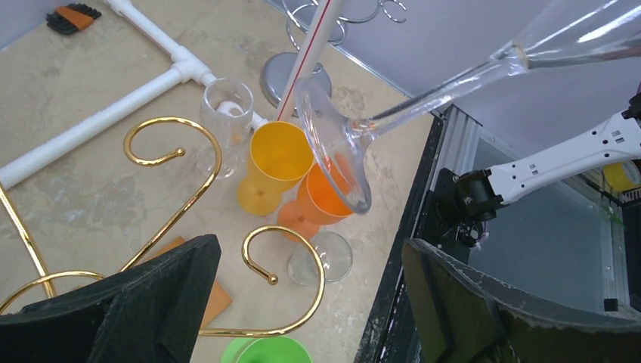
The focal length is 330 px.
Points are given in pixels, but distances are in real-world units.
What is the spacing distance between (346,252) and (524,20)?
0.544m

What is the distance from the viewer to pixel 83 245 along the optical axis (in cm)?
43.2

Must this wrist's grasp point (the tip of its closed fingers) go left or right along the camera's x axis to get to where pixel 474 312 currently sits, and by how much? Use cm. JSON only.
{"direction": "right", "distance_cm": 4.2}

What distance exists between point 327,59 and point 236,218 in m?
0.418

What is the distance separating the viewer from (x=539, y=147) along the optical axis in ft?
2.656

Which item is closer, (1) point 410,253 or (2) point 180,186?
(1) point 410,253

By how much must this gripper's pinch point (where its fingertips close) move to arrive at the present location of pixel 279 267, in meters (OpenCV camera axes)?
(-0.065, 0.110, 0.370)

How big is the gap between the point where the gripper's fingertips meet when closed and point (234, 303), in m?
0.381

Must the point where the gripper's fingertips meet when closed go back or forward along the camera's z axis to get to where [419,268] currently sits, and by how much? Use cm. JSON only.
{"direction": "back", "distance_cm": 3.2}

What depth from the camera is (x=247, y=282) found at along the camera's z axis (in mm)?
492

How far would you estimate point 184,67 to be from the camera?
0.551 m

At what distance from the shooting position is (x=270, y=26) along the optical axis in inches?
27.65

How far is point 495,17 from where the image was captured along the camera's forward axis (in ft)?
2.012

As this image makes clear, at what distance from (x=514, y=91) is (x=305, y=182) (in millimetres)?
582

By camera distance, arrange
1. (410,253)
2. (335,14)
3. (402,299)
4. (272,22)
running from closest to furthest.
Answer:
(410,253) → (335,14) → (402,299) → (272,22)

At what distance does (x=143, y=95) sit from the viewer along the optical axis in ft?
1.688

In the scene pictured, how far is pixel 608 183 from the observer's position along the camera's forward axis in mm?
937

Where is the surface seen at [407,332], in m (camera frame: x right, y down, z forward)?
(0.142, 0.255, 0.553)

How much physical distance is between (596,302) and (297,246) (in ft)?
2.408

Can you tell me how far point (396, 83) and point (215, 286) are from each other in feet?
2.028

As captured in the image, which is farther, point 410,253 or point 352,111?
point 352,111

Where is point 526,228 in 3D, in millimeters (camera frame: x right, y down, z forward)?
(472, 106, 756)

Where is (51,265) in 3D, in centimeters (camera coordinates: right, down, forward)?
(-34.9, 10.6, 41.1)

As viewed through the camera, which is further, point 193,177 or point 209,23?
point 209,23

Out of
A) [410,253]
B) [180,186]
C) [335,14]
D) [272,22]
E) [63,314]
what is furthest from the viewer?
[272,22]

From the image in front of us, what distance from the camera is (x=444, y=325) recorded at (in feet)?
0.304

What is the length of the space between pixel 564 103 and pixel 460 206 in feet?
1.150
